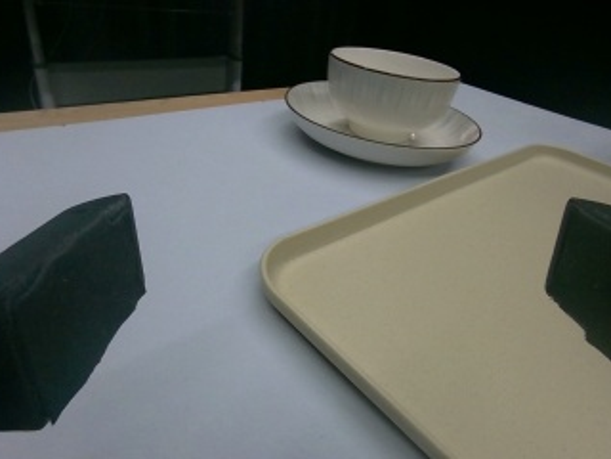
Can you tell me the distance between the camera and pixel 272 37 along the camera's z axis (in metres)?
2.07

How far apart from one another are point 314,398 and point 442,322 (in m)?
0.08

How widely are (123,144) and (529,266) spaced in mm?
300

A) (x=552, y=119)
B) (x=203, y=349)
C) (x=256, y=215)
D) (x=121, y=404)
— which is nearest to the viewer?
(x=121, y=404)

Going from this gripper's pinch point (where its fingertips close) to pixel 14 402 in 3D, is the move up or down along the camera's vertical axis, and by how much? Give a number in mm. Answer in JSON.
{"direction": "down", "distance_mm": 28}

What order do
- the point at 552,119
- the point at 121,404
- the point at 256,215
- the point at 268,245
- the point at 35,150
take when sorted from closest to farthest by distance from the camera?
the point at 121,404 → the point at 268,245 → the point at 256,215 → the point at 35,150 → the point at 552,119

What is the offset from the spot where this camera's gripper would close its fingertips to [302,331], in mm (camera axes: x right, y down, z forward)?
(-8, 47, 65)

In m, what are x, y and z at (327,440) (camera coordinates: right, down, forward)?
(0.008, 0.072, 0.141)

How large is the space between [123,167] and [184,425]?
0.675 feet

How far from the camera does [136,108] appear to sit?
17.75 inches

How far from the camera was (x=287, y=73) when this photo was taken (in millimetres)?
2229

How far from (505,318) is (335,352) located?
0.10 metres

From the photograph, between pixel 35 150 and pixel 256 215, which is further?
pixel 35 150

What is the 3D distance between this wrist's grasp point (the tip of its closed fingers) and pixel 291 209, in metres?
0.17

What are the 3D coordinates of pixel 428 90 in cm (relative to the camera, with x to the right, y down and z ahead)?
(9.6, -10.8, 32.1)

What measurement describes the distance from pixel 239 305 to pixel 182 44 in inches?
74.50

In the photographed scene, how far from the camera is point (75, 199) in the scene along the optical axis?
24.7cm

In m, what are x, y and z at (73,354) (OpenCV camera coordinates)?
(-0.036, 0.019, 0.065)

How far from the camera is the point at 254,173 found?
1.014 feet

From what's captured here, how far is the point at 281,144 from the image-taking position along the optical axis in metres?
0.36

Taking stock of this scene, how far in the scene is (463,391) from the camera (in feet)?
0.54

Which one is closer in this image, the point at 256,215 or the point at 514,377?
the point at 514,377

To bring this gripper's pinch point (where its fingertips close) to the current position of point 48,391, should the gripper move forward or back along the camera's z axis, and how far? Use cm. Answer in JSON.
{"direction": "back", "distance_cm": 4.9}

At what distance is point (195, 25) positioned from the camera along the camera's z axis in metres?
1.79

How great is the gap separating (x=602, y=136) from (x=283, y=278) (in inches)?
20.76

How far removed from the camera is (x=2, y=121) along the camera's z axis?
378 millimetres

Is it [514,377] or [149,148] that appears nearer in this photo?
[514,377]
